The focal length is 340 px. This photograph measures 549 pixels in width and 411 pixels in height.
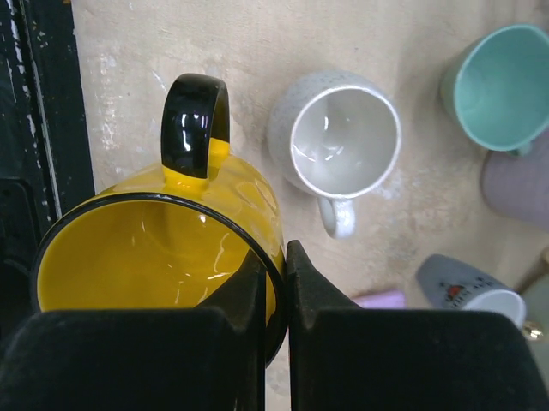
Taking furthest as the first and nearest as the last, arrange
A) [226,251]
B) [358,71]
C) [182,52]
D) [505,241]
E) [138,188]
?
[505,241] > [358,71] > [182,52] > [226,251] > [138,188]

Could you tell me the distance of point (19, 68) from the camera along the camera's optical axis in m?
0.256

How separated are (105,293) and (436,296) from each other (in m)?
0.300

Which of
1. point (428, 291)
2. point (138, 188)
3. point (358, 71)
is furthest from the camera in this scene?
point (428, 291)

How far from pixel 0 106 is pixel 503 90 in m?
0.421

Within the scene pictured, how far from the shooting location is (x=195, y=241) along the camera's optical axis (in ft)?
0.528

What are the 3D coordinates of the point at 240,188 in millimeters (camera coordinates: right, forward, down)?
(-15, 127, -8)

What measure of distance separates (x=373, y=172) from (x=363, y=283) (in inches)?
6.75

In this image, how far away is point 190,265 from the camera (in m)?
0.163

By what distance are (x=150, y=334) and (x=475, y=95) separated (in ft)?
1.169

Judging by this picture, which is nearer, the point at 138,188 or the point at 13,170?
the point at 138,188

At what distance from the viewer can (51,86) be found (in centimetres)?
26.8

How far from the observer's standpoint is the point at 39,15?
9.89 inches

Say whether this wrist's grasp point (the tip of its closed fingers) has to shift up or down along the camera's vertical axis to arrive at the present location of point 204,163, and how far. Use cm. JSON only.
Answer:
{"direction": "up", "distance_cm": 3.0}

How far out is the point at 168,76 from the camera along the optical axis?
276 mm

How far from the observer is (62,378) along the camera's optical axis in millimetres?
31

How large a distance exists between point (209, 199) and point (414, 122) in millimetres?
271

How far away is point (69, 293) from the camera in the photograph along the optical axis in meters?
0.123

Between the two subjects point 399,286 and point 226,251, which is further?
point 399,286

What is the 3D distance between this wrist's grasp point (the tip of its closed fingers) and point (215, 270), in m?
0.036

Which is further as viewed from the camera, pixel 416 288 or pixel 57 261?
pixel 416 288

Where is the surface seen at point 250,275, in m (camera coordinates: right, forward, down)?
(-0.009, 0.101, 0.020)

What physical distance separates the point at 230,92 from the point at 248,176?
0.554 feet

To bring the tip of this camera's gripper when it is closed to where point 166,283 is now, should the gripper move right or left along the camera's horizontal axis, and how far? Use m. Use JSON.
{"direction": "left", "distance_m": 0.052}

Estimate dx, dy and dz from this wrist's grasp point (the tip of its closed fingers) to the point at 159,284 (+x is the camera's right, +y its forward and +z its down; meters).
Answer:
(-0.055, 0.006, 0.019)

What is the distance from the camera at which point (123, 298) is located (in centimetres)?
14.4

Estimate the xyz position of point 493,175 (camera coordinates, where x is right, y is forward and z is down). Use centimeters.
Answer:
(20.9, 32.7, -3.3)
